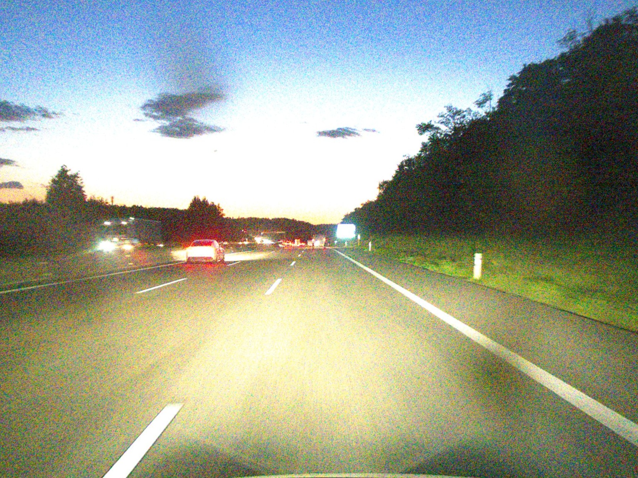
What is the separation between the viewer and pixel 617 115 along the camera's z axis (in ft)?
157

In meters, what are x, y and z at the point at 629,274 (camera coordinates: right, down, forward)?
(8.86, 0.97, 18.26)

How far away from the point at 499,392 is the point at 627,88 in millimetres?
48650

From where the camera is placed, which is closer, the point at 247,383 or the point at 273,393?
the point at 273,393

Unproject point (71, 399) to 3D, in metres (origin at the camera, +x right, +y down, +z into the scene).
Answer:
(-2.33, 1.44, 6.10)

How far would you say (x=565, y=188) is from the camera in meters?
32.9

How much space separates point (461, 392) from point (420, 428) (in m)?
1.35

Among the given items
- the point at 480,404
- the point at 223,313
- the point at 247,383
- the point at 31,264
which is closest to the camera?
the point at 480,404

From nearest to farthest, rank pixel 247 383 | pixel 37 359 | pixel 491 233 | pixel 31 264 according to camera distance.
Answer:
pixel 247 383 → pixel 37 359 → pixel 31 264 → pixel 491 233

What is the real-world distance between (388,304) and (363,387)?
8.32 m

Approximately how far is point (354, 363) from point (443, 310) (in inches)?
251

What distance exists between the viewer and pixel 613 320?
496 inches

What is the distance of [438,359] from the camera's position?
8.33 metres

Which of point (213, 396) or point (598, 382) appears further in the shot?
point (598, 382)

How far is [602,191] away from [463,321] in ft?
67.6

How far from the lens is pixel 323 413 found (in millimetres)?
5827

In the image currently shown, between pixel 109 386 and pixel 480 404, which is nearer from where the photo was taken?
pixel 480 404

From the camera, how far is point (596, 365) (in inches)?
313

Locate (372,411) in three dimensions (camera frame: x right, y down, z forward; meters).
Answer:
(0.48, 1.47, 5.77)

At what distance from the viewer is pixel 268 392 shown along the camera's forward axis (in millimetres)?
6424

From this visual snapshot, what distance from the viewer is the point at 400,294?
1767 centimetres

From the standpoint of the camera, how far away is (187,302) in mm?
14958

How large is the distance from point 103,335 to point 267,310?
169 inches
